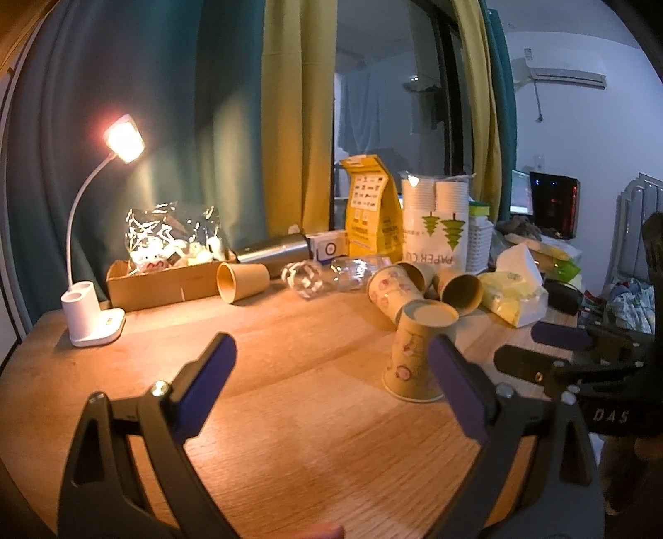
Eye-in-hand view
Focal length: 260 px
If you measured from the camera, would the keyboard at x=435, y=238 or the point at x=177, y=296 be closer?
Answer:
no keyboard in view
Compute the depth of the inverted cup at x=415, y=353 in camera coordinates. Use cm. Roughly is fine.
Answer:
about 20 centimetres
